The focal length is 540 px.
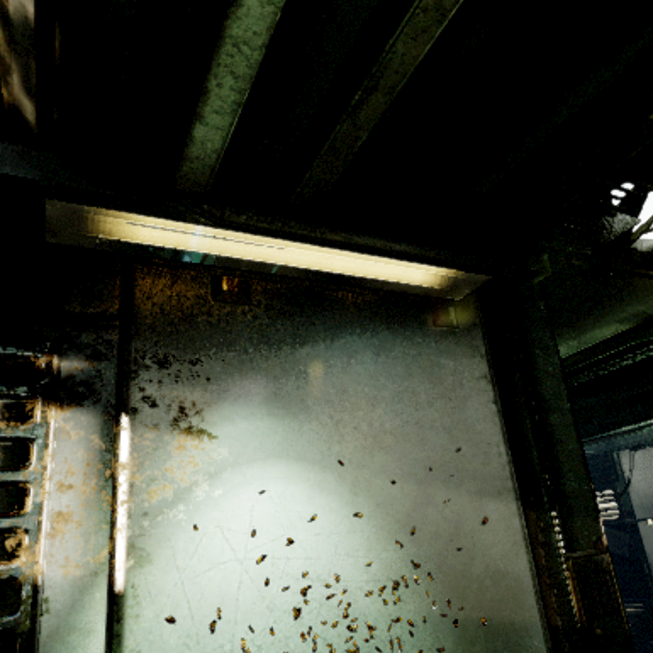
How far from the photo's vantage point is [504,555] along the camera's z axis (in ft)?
6.95

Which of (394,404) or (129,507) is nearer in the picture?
(129,507)

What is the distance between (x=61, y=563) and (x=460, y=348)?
1.73 m

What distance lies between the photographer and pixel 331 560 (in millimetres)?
1828

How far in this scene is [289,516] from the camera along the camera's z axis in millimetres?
1831

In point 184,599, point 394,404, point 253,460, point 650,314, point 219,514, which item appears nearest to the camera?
point 184,599

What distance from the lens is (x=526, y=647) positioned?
6.55 ft

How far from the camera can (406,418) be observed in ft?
7.17

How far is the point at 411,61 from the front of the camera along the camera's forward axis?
132cm

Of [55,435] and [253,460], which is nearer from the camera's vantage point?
[55,435]

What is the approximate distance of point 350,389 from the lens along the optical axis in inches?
83.8

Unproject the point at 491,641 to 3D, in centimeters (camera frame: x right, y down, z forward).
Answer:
(62, 118, 194)

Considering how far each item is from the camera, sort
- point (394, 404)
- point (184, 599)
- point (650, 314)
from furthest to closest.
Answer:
point (650, 314) > point (394, 404) > point (184, 599)

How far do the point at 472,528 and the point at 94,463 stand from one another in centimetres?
141

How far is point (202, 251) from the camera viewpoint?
1964 millimetres

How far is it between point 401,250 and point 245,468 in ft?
3.19

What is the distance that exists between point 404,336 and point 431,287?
0.93 ft

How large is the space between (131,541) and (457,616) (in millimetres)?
1181

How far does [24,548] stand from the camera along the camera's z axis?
1510 mm

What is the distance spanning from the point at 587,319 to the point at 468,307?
7.80 feet

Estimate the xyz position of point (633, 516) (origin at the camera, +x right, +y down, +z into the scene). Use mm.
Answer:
(7620, 4699, 12702)

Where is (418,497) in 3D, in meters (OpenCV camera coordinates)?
(0.36, 0.67, 2.06)

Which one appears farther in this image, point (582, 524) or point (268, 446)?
point (582, 524)
